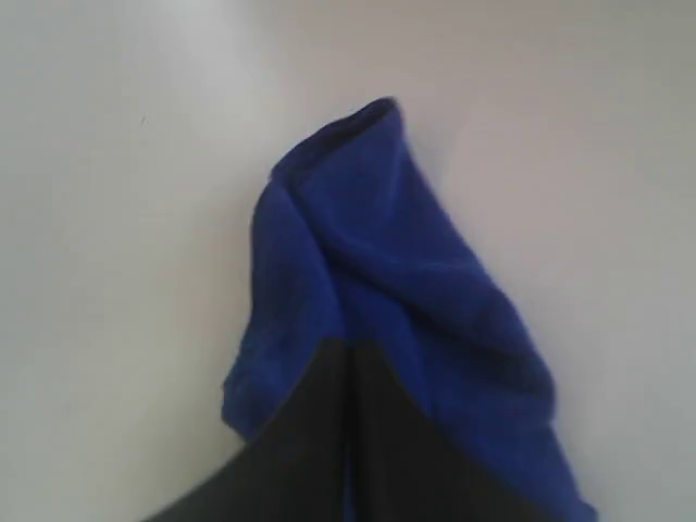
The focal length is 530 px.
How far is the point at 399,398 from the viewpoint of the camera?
0.090 meters

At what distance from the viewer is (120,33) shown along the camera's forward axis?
1.351 ft

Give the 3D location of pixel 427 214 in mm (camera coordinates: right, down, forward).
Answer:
(44, -13, 291)

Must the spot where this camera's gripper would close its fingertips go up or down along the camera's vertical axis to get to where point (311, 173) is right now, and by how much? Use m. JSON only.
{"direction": "up", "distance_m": 0.067}

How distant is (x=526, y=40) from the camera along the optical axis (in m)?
0.364

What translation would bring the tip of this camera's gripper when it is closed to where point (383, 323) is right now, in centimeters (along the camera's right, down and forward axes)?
(1.8, 0.9, 13.8)

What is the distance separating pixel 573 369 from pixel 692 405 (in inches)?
2.14

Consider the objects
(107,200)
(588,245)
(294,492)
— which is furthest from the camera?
(107,200)

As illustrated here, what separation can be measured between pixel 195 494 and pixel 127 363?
0.260 metres

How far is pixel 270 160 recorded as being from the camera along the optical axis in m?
0.344

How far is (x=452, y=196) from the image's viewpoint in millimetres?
317

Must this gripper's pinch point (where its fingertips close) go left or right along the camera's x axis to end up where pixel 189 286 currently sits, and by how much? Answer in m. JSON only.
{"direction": "left", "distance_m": 0.091}

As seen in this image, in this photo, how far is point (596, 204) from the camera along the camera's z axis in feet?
1.003

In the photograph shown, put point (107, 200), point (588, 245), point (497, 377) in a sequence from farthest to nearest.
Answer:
1. point (107, 200)
2. point (588, 245)
3. point (497, 377)

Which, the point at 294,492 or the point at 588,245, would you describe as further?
the point at 588,245

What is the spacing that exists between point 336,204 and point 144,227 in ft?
0.432

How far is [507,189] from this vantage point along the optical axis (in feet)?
1.038

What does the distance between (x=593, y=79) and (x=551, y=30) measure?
0.049m

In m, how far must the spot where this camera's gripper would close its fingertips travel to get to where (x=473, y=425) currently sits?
0.143

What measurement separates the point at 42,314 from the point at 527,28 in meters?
0.359

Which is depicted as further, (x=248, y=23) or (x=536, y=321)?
(x=248, y=23)

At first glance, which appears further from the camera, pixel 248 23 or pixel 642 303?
pixel 248 23

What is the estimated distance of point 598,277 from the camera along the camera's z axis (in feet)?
0.945

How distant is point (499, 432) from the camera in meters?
0.240

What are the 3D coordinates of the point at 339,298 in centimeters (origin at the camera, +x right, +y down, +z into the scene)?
(-0.4, 2.9, 26.5)

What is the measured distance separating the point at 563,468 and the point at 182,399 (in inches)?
7.47

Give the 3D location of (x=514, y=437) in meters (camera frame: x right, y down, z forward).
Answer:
(0.074, 0.088, 0.239)
